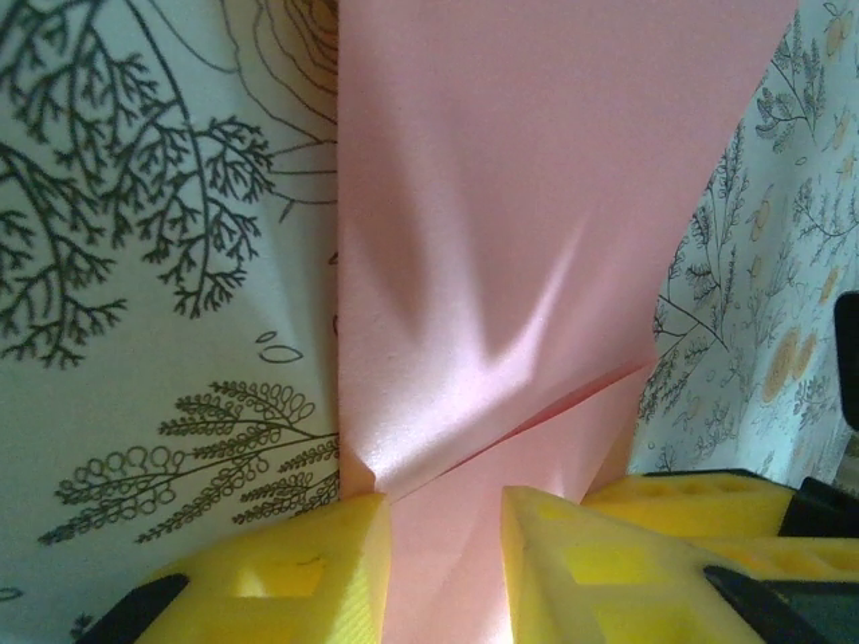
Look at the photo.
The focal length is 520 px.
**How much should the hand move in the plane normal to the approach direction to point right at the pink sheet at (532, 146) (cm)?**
right: 1.5 and up: 6.0

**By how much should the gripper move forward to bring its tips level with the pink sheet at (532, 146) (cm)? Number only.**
2.5

